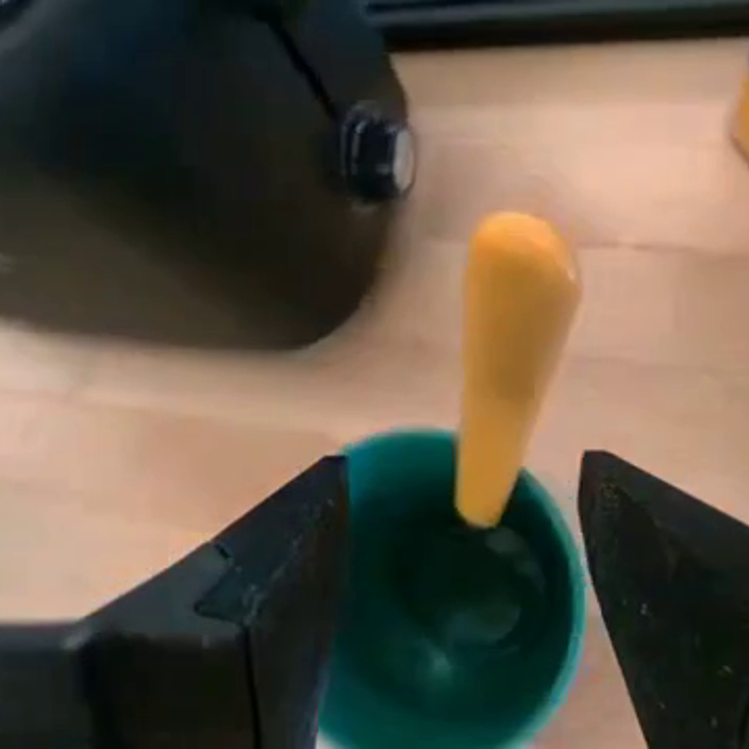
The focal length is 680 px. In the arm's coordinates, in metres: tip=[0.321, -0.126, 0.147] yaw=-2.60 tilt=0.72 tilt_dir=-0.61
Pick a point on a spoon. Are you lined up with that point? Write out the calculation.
Spoon: at (504, 356)
Going straight down, the gripper lands at: (529, 517)
Error right in the image ≈ 0.007 m, after correcting for the viewing angle (in raw pixels, the point is left of the landing spot)
Error up in the image ≈ 0.023 m
Image right, in the arm's axes = (cos(yaw), sin(yaw)) = (cos(-2.60), sin(-2.60)) = (-0.857, -0.516)
Image up, in the arm's axes = (-sin(yaw), cos(yaw)) = (0.516, -0.857)
Move = error right × image right + error up × image up = 0.007 × (-0.857, -0.516) + 0.023 × (0.516, -0.857) = (0.006, -0.023) m
Goal = tip + move = (0.321, -0.126) + (0.006, -0.023) = (0.327, -0.149) m
Length of the move = √(0.006² + (-0.023)²) = 0.024 m
Lined up (within 0.02 m)? 0.024 ≥ 0.02, so no
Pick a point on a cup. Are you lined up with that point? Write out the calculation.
Cup: at (448, 604)
Going straight down, the gripper lands at: (529, 517)
Error right in the image ≈ -0.036 m
Error up in the image ≈ -0.023 m
Image right, in the arm's axes = (cos(yaw), sin(yaw)) = (cos(-2.60), sin(-2.60)) = (-0.857, -0.516)
Image up, in the arm's axes = (-sin(yaw), cos(yaw)) = (0.516, -0.857)
Move = error right × image right + error up × image up = -0.036 × (-0.857, -0.516) + (-0.023) × (0.516, -0.857) = (0.019, 0.038) m
Goal = tip + move = (0.321, -0.126) + (0.019, 0.038) = (0.340, -0.088) m
Length of the move = √(0.019² + 0.038²) = 0.042 m
Lined up (within 0.02 m)? 0.042 ≥ 0.02, so no
